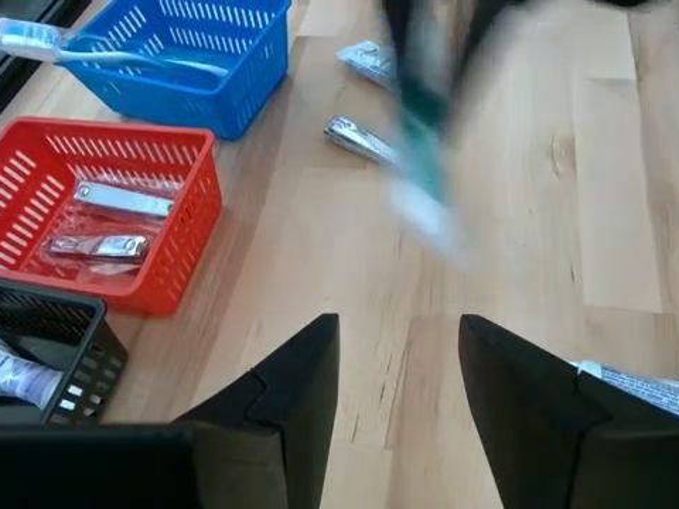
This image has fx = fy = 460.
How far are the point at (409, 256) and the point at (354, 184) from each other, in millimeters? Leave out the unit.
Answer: 69
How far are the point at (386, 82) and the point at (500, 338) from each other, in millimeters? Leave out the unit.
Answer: 300
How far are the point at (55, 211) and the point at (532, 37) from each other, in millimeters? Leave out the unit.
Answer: 390
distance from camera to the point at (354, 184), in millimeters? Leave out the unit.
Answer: 314
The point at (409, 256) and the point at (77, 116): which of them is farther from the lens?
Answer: point at (77, 116)
